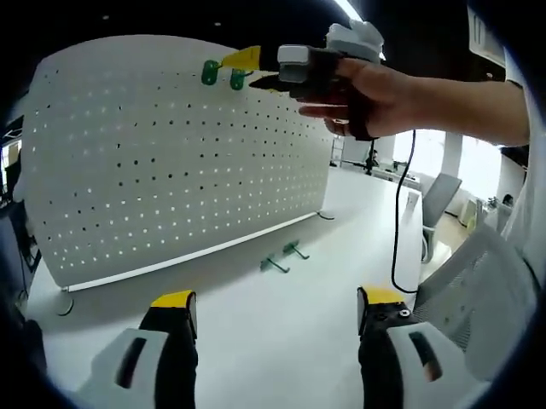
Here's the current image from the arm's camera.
How far into the scene is the white pegboard at pixel <171, 162>, counting from the camera?
22.3 cm

What's the distance to point <221, 329> from the camera position?
17.9 cm

Can you tell how far the white table at pixel <281, 341> is from the camera?
17.4 cm

